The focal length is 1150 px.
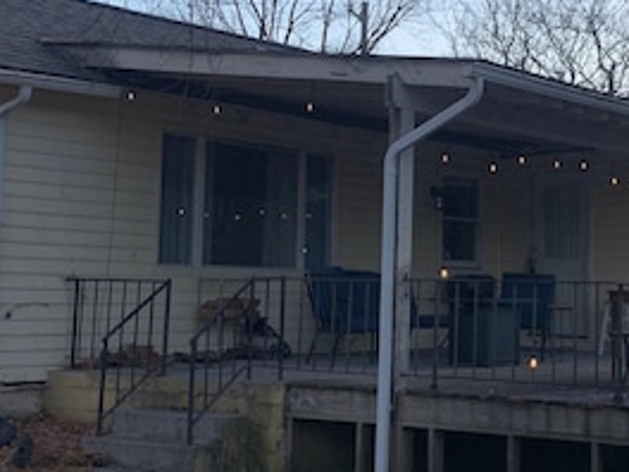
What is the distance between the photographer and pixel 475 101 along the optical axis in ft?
24.3

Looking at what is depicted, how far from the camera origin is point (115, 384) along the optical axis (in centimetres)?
943

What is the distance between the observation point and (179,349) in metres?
10.6

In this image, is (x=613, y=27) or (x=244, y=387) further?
(x=613, y=27)

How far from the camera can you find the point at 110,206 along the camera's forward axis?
10.2 metres

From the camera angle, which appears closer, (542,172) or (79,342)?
(79,342)

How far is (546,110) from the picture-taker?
355 inches

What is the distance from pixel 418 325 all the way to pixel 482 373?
183cm

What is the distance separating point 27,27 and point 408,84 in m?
4.61

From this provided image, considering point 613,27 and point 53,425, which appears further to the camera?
point 613,27

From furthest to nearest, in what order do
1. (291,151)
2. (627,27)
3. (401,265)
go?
(627,27) > (291,151) > (401,265)

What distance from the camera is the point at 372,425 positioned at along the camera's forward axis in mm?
8034

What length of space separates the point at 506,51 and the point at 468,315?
19.6 m

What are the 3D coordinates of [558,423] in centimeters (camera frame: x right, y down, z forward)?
(154, 118, 720)

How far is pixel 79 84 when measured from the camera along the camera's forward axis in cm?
961

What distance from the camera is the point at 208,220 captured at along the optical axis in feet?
36.0

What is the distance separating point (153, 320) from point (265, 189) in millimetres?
1809

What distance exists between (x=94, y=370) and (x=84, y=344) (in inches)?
16.0

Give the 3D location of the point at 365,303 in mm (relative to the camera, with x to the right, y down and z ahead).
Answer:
(454, 588, 10099)

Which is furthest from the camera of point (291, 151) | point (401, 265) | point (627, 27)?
point (627, 27)

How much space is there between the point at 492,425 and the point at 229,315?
3.69 metres

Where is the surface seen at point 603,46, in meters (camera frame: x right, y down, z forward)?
(6.97, -4.57, 27.07)

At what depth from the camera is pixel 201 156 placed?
35.7 feet
